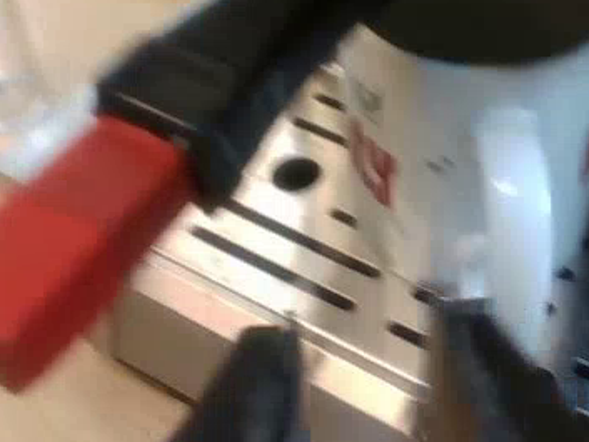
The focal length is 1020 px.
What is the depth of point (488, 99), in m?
0.262
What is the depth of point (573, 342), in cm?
31.5
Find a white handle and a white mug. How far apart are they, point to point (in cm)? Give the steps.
White handle: at (516, 195), depth ≈ 24.2 cm
White mug: at (479, 117), depth ≈ 26.5 cm
Offset across the image ≈ 2.1 cm
Depth offset = 26.5 - 24.2 = 2.3 cm
Distance = √(offset across the image² + depth offset²) = √(2.1² + 2.3²) = 3.1 cm
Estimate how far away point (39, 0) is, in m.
0.542
